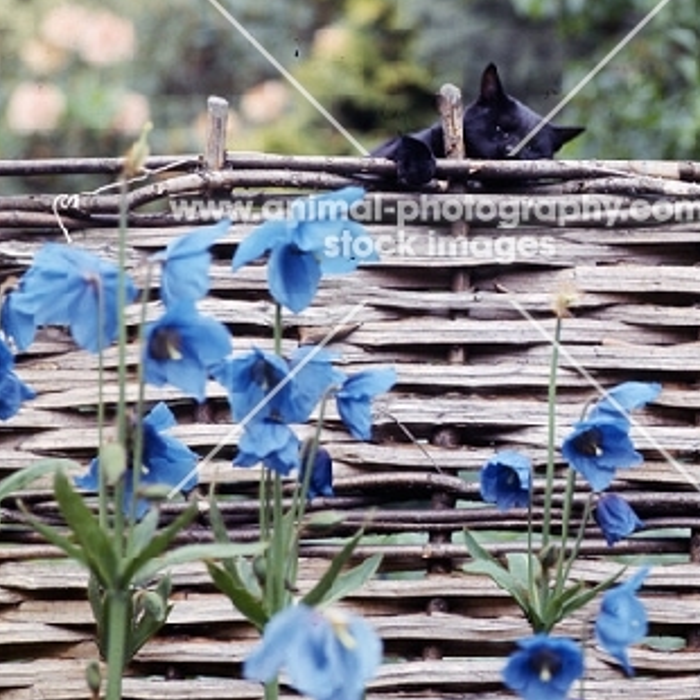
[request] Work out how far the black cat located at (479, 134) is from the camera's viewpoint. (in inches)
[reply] 86.6 inches
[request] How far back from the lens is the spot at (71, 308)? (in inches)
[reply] 67.1 inches
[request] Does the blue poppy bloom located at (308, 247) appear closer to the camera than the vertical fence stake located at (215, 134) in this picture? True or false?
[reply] true
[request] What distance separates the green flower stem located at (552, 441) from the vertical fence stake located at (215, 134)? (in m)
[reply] 0.523 metres
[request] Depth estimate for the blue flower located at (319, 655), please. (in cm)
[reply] 152.5 centimetres
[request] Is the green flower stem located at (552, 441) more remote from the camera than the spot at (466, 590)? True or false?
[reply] false
